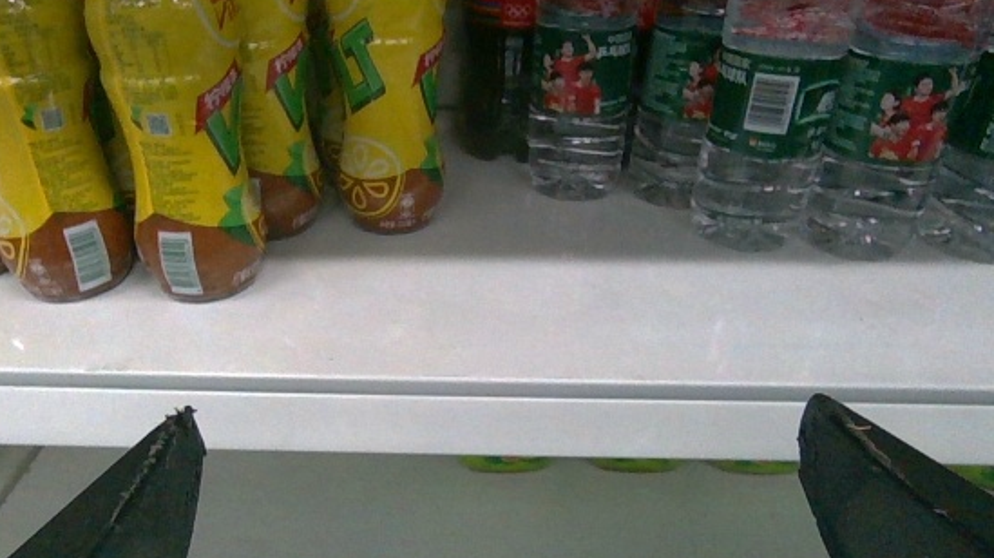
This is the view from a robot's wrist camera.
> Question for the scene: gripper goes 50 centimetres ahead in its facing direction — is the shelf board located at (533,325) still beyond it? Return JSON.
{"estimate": false}
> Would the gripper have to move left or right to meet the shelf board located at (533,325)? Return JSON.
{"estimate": "right"}
